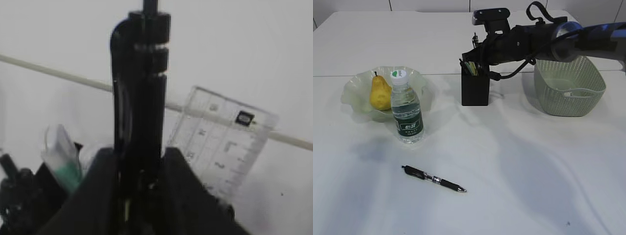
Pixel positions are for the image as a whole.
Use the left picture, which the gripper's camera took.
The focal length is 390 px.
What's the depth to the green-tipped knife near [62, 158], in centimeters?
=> 14.6 centimeters
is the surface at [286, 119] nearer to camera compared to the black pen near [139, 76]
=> No
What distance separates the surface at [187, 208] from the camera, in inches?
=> 3.4 inches
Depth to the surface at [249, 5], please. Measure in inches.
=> 13.5 inches
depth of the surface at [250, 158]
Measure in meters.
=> 0.129 meters
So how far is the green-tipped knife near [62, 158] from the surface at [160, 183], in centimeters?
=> 5.4 centimeters
